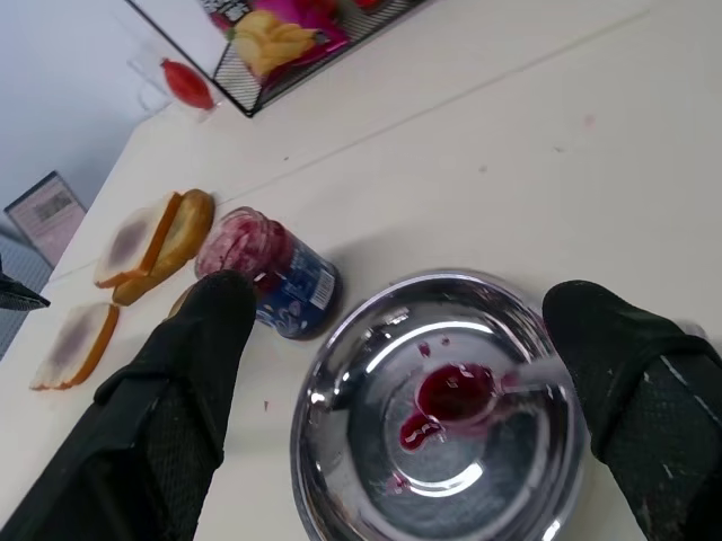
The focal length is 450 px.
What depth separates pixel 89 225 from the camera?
82.0 cm

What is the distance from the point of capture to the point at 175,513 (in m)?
0.065

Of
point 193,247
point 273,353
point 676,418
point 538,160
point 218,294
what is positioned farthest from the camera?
point 193,247

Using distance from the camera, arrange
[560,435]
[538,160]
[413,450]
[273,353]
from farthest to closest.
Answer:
[273,353] > [538,160] > [413,450] > [560,435]

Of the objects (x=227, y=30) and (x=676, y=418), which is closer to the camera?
(x=676, y=418)

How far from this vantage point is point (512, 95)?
30.9cm

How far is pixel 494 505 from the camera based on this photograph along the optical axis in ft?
0.577

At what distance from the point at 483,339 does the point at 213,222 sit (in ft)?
1.227

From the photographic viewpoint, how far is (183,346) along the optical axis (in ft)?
0.233

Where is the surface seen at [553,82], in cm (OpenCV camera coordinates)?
(13.1, -12.4, 29.1)

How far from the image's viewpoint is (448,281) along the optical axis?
231mm

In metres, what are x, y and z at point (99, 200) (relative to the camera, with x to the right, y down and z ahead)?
(-0.500, -0.138, 0.862)

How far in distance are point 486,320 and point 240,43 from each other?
1.525 ft

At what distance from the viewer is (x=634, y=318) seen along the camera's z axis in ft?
0.244

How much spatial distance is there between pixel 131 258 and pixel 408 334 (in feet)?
1.291

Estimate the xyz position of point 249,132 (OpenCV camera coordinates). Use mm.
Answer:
(-137, -180, 576)

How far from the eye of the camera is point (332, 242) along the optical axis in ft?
1.147

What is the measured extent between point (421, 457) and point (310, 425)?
6.4cm

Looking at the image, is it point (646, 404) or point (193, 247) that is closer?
point (646, 404)

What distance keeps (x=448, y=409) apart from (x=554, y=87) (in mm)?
220

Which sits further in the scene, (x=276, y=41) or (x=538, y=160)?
(x=276, y=41)

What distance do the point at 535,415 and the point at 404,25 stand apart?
427 mm

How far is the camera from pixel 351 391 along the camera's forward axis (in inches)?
10.02
